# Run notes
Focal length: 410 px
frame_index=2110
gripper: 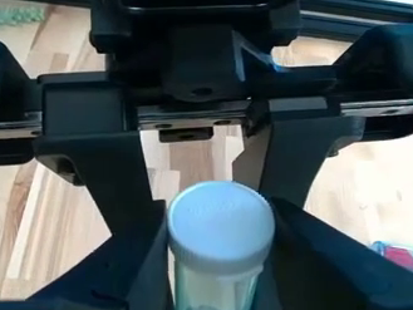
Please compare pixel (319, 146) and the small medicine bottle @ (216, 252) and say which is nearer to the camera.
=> small medicine bottle @ (216, 252)
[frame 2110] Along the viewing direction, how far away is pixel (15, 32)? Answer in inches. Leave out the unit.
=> 17.7
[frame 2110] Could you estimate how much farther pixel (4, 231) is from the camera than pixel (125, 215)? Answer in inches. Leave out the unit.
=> 7.6
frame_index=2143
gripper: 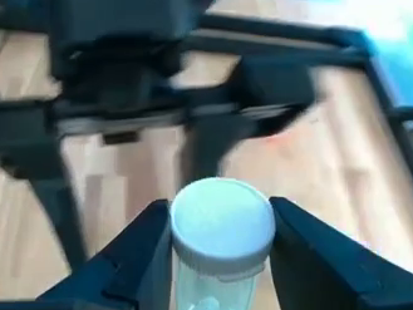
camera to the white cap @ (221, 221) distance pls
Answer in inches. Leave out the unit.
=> 3.9
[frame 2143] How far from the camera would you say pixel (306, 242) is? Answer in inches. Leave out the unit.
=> 3.1
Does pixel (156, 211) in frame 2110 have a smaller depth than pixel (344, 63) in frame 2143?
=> yes
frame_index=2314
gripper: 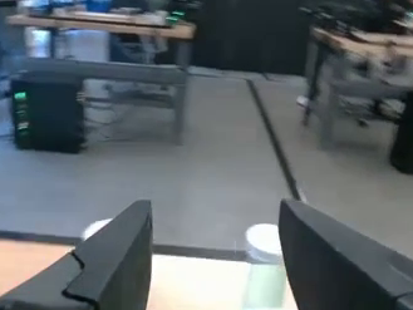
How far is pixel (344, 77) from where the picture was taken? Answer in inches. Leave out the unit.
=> 139.3
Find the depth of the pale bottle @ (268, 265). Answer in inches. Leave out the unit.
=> 8.3
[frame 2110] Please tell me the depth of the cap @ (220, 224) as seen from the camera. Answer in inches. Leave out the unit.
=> 3.8
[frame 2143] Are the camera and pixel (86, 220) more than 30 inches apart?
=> no
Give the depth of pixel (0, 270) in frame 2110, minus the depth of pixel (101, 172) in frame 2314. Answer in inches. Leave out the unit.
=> -88.0
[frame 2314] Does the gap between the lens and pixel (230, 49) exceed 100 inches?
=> yes
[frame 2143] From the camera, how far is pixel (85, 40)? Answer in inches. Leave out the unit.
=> 6.3
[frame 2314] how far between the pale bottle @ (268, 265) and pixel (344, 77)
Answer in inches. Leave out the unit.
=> 141.5
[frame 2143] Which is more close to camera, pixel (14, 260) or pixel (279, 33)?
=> pixel (14, 260)
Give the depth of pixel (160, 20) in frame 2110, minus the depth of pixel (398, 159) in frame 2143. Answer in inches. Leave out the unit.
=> -17.7
